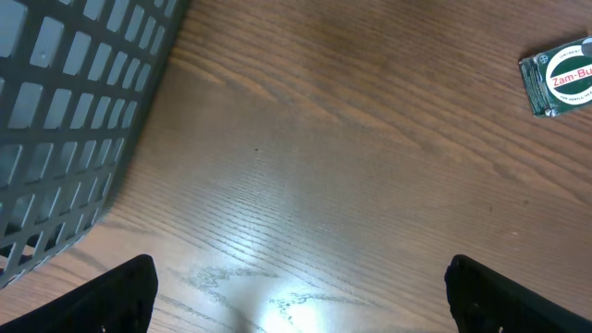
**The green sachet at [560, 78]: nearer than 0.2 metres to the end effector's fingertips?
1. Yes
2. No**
2

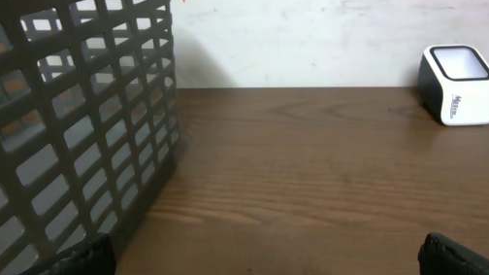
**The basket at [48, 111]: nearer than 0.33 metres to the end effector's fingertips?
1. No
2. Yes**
2

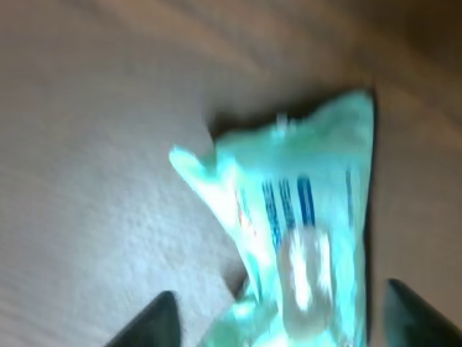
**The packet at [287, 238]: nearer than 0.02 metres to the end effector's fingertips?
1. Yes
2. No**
2

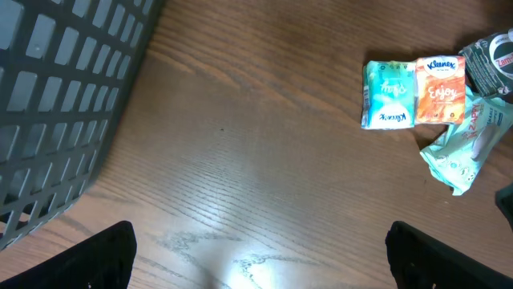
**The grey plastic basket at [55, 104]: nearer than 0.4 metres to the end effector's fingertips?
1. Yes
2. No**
1

